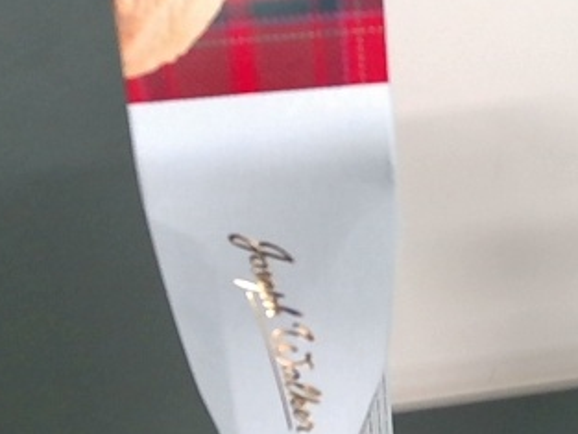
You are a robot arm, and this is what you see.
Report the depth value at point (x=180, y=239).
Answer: 10.4cm
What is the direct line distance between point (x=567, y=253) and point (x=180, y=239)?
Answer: 34.2cm
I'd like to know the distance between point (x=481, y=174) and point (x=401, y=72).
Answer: 7.0cm
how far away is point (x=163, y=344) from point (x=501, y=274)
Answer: 19.0cm
